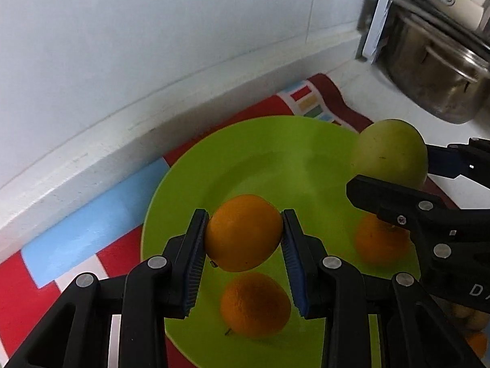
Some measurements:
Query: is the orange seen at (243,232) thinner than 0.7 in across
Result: No
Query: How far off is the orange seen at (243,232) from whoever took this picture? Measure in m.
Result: 0.096 m
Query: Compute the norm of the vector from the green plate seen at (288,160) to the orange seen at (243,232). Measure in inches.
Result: 4.7 in
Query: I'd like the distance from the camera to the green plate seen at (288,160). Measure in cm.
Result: 20.7 cm
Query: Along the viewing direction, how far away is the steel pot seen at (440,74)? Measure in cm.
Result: 23.2 cm
